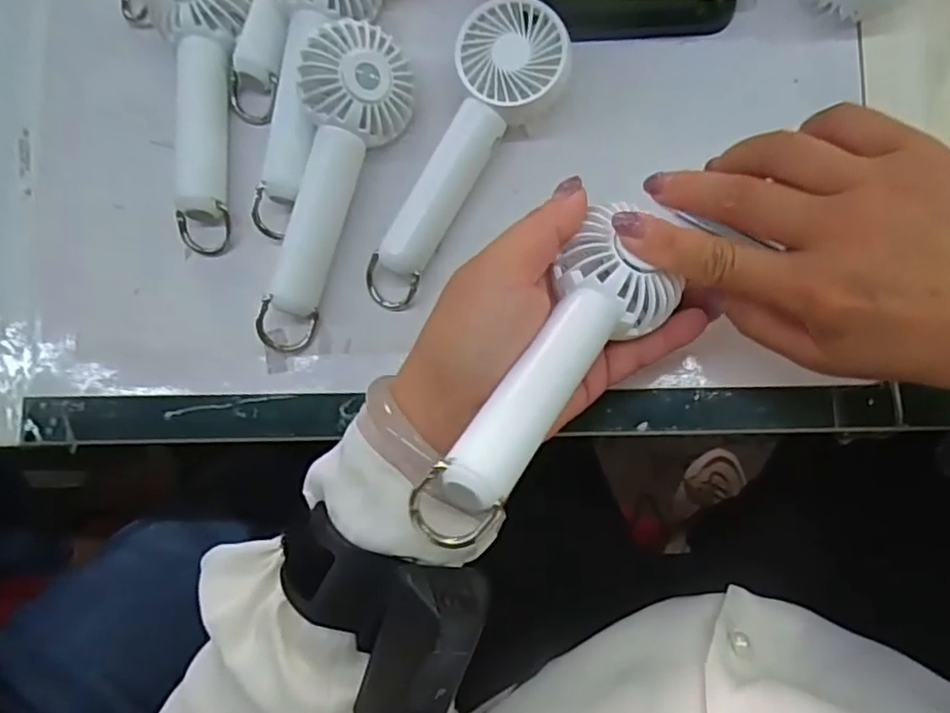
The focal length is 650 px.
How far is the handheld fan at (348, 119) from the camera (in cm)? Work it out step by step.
Opposite edges: (355, 19), (298, 353)
True size ≈ 17.1 cm
Apparent size = √((355 − 298)² + (353 − 19)²) = 339 px
Distance from the camera = focal length × true size / apparent size = 650 × 17.1 / 339 = 32.8 cm
